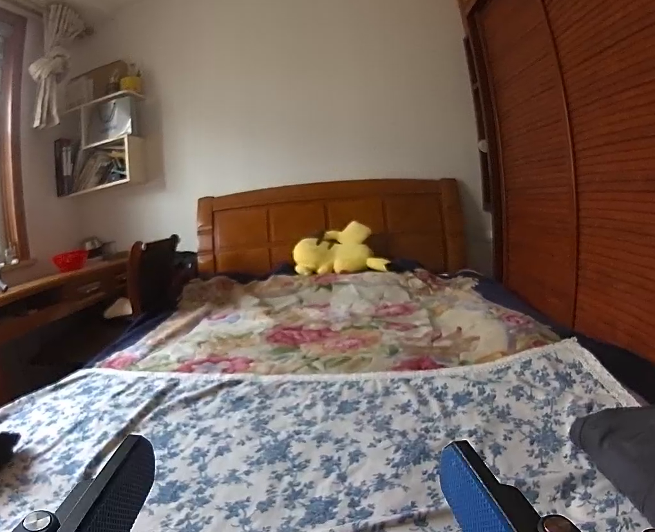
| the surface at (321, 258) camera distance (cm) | 191 |
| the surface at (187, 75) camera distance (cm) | 213 |
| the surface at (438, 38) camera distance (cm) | 203 |
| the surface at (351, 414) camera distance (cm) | 70 |
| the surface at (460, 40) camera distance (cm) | 202 |
